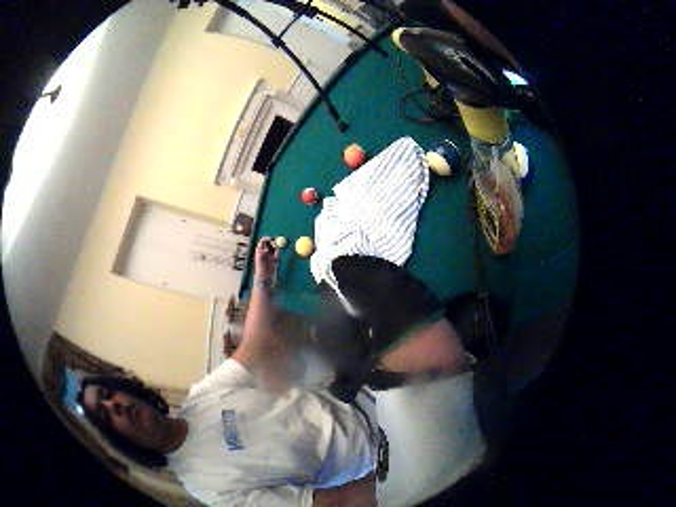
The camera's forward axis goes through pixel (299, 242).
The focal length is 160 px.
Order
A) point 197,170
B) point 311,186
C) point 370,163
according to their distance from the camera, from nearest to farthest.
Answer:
point 370,163 → point 311,186 → point 197,170

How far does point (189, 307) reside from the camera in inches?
85.40

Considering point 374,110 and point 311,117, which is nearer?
point 374,110

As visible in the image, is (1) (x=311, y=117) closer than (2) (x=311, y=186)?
No

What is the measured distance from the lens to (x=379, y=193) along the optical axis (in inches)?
11.02

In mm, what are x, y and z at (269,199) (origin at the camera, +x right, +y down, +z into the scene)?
(-233, -331, 1226)

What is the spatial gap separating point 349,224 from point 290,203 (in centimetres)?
50.1

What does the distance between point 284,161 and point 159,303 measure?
2682mm

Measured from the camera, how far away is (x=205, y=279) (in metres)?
2.56

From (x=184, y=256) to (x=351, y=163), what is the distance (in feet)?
10.14

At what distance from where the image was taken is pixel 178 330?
186.0cm

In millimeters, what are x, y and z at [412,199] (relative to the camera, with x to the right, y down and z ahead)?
(194, -74, 240)

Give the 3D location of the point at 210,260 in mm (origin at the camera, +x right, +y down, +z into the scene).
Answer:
(-1631, 338, 2742)

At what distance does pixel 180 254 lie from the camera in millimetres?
2502

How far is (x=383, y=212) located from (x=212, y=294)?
2925 millimetres

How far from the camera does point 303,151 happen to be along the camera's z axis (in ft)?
2.83

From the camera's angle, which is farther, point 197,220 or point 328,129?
point 197,220

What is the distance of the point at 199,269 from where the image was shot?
2580 millimetres

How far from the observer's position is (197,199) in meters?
2.65

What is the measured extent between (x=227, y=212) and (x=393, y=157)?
122.87 inches

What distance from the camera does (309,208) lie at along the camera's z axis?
23.76 inches

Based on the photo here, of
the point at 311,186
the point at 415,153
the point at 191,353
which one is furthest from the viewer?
the point at 191,353

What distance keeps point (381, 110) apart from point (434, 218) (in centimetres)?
38.4
